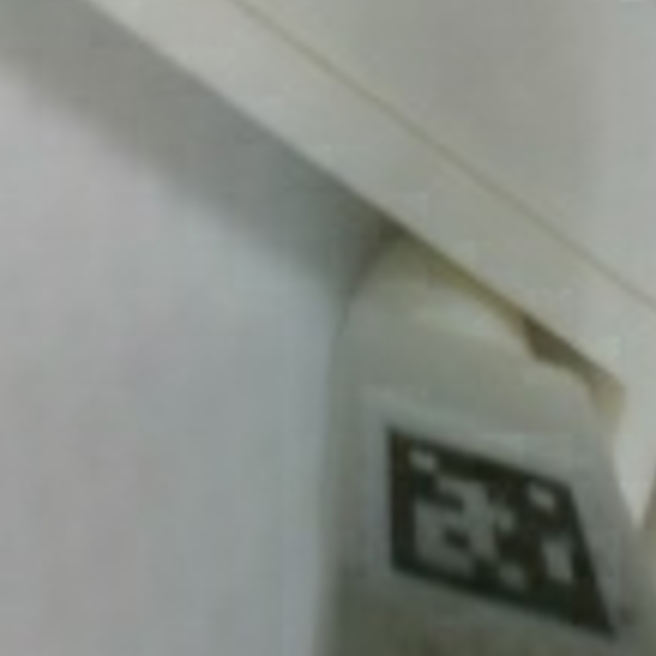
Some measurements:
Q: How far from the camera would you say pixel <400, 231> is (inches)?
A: 5.7 in
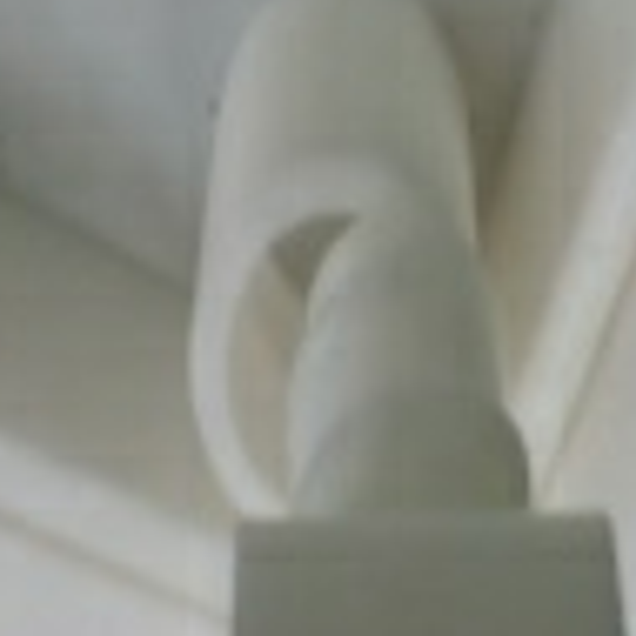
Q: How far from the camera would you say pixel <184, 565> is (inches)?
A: 4.9 in
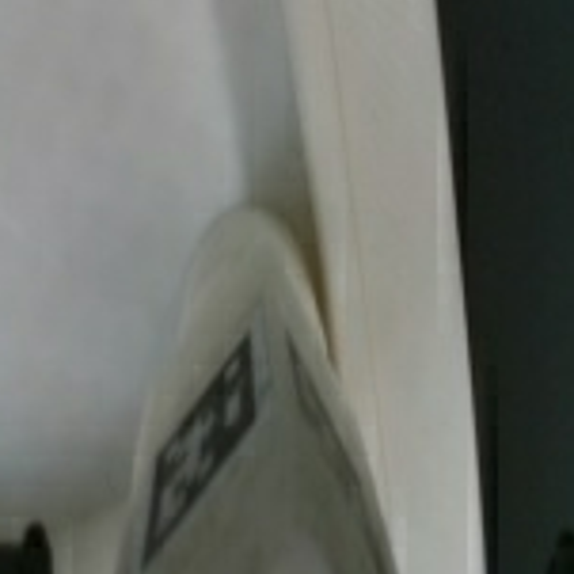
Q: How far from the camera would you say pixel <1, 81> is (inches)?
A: 5.3 in
